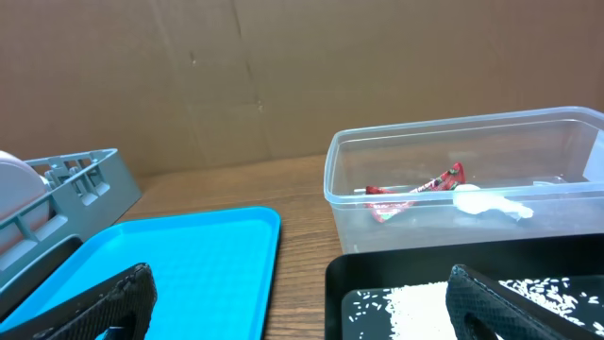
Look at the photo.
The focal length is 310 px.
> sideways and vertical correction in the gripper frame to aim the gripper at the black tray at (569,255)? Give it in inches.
The gripper should go 9.6 inches to the right and 4.5 inches down.
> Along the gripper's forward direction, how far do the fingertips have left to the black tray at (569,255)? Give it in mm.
Still 148 millimeters.
